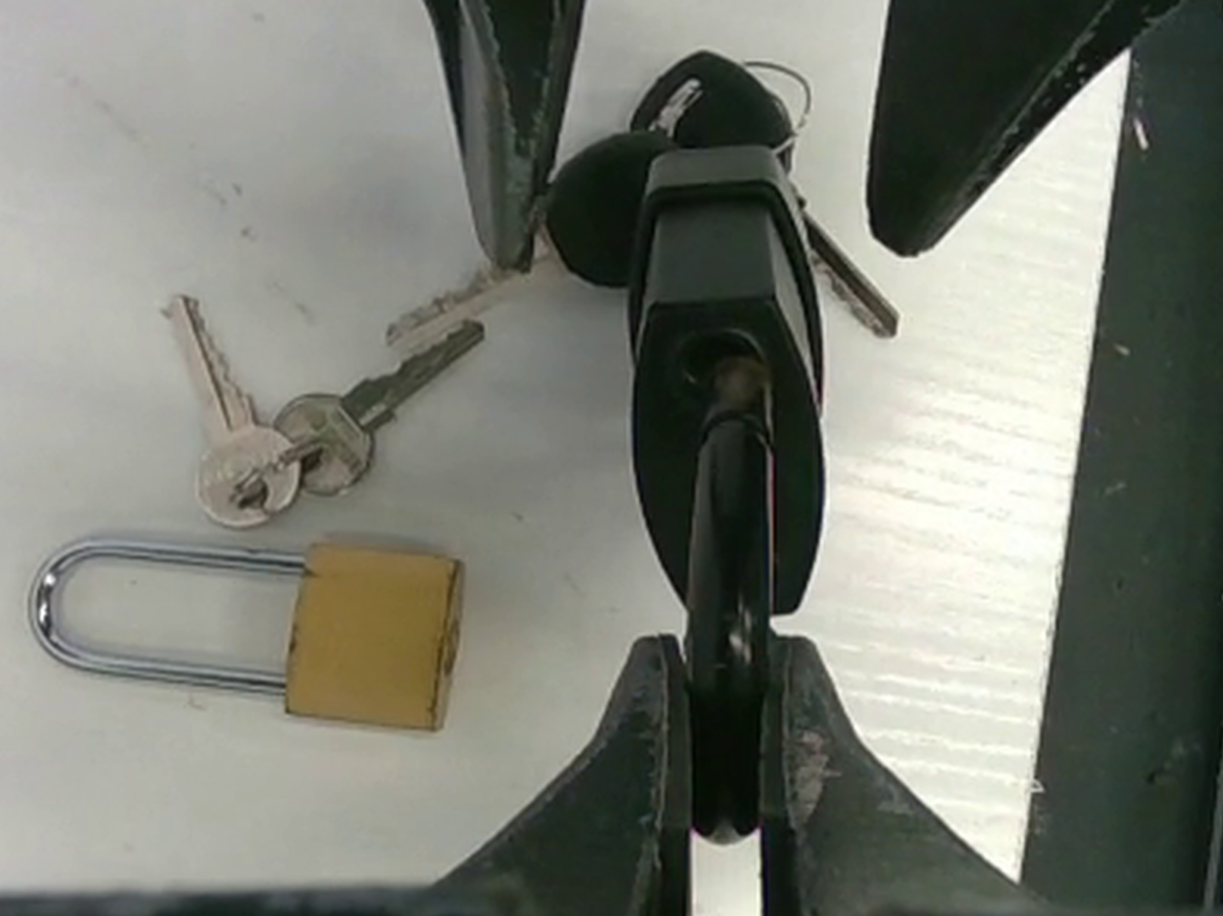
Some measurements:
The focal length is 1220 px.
> Measure how far the small silver metal key located at x=330, y=426 and the padlock located at x=370, y=659 are from each other.
[1] 0.7 centimeters
[2] 1.3 centimeters
[3] 4.4 centimeters
[4] 2.4 centimeters
3
> So how long's the padlock located at x=370, y=659?
[1] 15.4 centimeters
[2] 7.6 centimeters
2
> Edge to edge, how wide is the padlock located at x=370, y=659?
[1] 2.4 centimeters
[2] 1.3 centimeters
1
